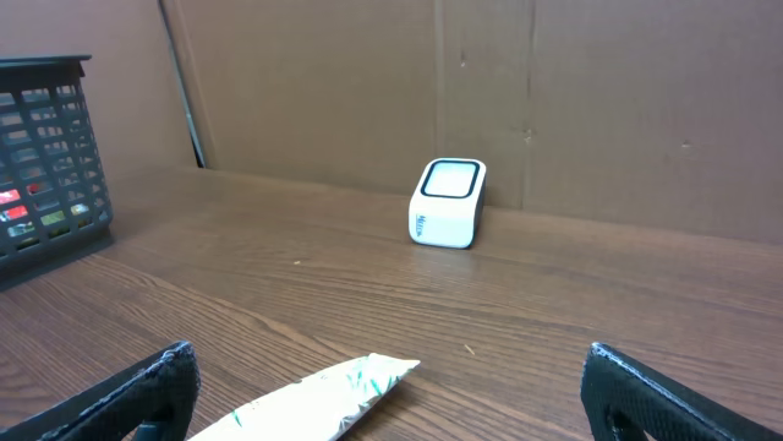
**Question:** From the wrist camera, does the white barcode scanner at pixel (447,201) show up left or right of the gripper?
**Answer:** right

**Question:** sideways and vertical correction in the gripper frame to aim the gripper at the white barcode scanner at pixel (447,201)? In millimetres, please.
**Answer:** 75 right, 126 down

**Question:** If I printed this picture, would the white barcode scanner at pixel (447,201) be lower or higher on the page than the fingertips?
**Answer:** higher

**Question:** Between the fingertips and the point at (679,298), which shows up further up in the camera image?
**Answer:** the point at (679,298)

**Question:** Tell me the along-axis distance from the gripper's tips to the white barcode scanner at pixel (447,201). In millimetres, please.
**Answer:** 416

